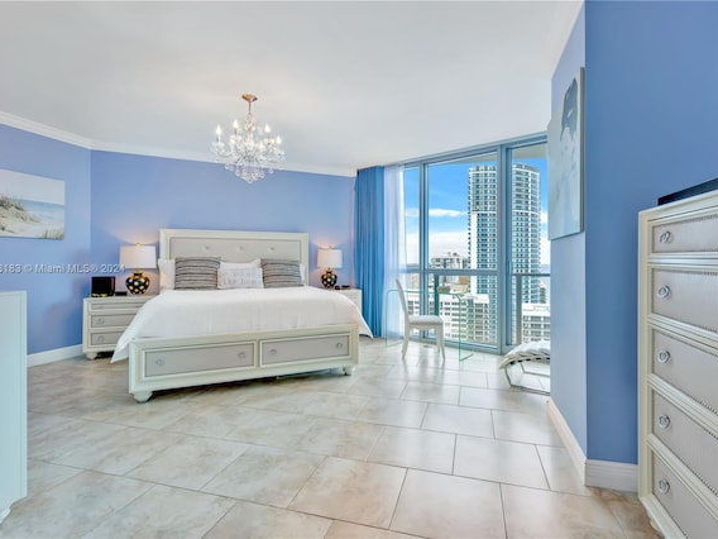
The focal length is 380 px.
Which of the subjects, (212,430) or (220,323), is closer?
(212,430)

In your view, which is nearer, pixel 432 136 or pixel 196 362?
pixel 196 362

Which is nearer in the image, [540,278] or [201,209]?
[540,278]

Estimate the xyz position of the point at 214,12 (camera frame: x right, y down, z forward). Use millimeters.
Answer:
(-834, -1485, 2209)

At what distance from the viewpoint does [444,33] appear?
7.82 ft

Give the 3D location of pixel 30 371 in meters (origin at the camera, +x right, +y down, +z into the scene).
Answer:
(-3.26, 1.01, 3.85)

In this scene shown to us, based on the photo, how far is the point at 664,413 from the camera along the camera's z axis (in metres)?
1.39

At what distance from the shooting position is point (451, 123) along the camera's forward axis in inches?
154

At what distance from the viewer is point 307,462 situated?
6.85ft

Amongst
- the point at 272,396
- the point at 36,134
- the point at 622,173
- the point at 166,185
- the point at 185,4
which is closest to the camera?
the point at 622,173

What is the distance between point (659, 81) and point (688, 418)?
1.53 metres

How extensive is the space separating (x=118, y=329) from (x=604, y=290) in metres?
4.71

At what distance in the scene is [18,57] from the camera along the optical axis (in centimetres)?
273

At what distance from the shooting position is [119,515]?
5.43ft

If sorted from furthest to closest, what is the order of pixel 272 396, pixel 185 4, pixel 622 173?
pixel 272 396
pixel 185 4
pixel 622 173

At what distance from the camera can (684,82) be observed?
1747 mm

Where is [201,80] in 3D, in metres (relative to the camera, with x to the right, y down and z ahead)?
(-1.24, -1.49, 3.02)

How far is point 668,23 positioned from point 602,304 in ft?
4.48

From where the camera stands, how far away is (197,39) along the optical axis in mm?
2472

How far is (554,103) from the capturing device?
2.60m

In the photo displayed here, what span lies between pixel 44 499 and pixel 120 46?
2.66 meters

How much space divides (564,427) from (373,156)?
12.9ft

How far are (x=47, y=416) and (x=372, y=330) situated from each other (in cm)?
377
